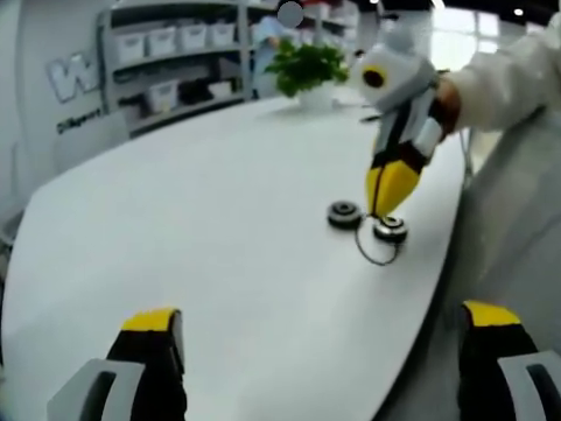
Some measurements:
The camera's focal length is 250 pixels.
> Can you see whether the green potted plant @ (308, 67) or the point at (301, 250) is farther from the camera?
green potted plant @ (308, 67)
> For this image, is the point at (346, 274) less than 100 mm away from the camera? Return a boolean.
false
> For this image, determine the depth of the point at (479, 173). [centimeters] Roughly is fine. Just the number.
32
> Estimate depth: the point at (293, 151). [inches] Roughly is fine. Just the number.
22
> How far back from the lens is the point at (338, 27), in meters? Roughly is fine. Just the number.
3.36
